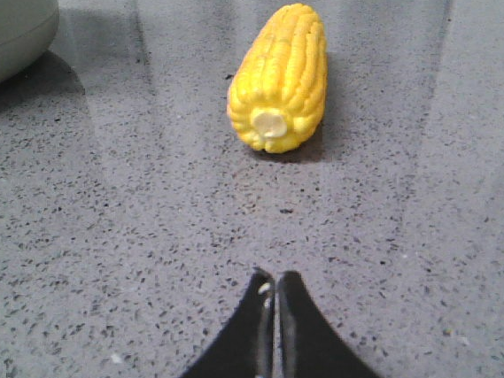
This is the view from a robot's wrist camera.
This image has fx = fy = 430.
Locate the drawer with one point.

I'd need a view that shows the drawer, and this one doesn't.

